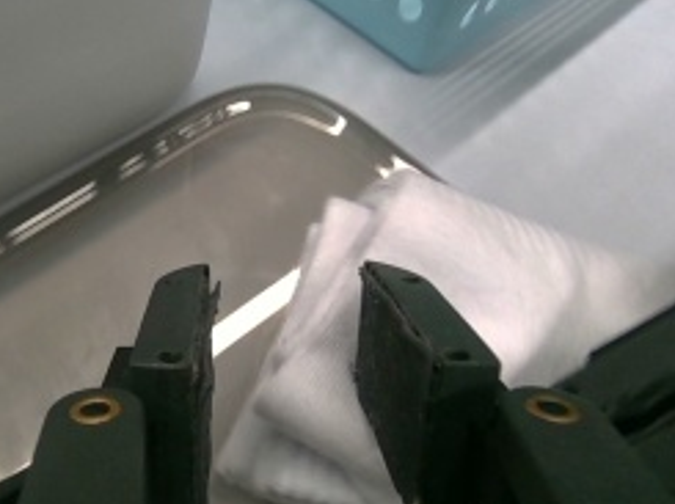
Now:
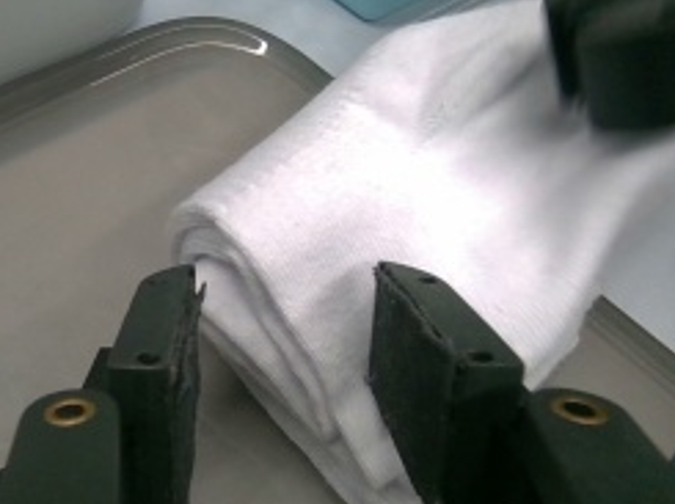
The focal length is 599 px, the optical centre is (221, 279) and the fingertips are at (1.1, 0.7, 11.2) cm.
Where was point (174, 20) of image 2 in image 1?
[228, 89]
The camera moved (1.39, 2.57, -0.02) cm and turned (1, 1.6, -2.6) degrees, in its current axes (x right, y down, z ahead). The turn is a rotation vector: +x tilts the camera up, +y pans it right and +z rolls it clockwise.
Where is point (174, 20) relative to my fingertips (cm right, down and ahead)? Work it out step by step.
Same point in image 1: (228, 89)
Lens distortion: small
Corrected for the turn = (228, 89) rotated by (-1, -1.6, 2.6) degrees = (220, 101)
Disparity in y = 101 − 20 = 81 px
Pixels from centre = 101 − 279 = -178 px
Depth = (focal length × move down − pixels from centre × move ahead) ÷ disparity = (599 × 2.57 − (-178) × (-0.02)) ÷ 81 = (1539.43 − 3.56) ÷ 81 = 1535.87 ÷ 81 = 19.0 cm
Right of the camera = (x − centre x) × depth ÷ focal length = (174 − 221) × 19.0 ÷ 599 = -1.5 cm
Down from the camera = (y − centre y) × depth ÷ focal length = (20 − 279) × 19.0 ÷ 599 = -8.2 cm
From the fingertips = (right, down, depth) − fingertips = (-1.5, -8.2, 19.0) − (1.1, 0.7, 11.2) = (-2.6, -8.9, 7.8) cm
Would the fingertips close on that exact spot? no
